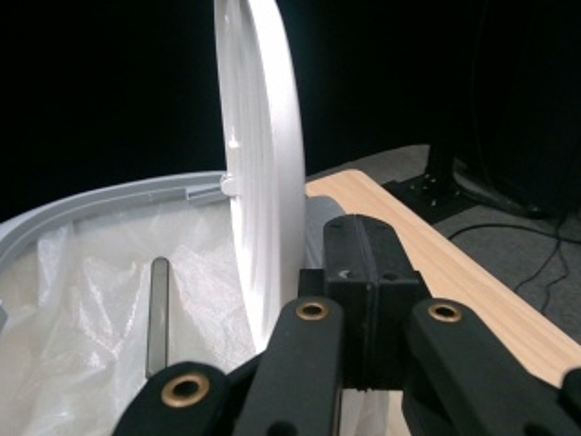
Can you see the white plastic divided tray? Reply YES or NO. NO
Can you see the blurry grey strip? Reply YES or NO. YES
